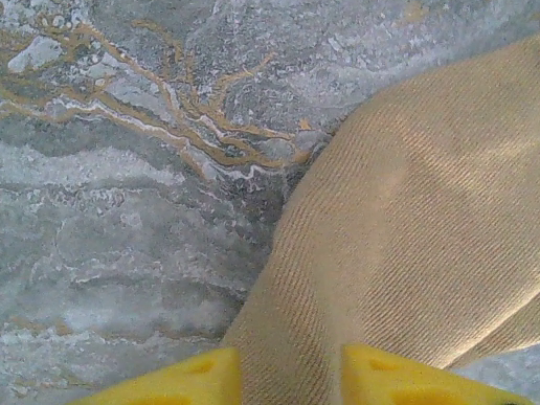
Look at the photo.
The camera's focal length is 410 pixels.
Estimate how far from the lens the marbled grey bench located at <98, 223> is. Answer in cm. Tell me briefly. The marbled grey bench located at <98, 223> appears at a camera distance of 13.4 cm.
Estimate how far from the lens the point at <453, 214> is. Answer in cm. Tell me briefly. The point at <453, 214> appears at a camera distance of 13.5 cm.
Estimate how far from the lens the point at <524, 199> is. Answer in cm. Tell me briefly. The point at <524, 199> appears at a camera distance of 13.9 cm.
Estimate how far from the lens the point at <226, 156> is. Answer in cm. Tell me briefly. The point at <226, 156> appears at a camera distance of 13.6 cm.
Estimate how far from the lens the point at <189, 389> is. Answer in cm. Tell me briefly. The point at <189, 389> appears at a camera distance of 7.0 cm.
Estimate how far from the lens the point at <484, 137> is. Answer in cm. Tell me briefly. The point at <484, 137> appears at a camera distance of 13.7 cm.
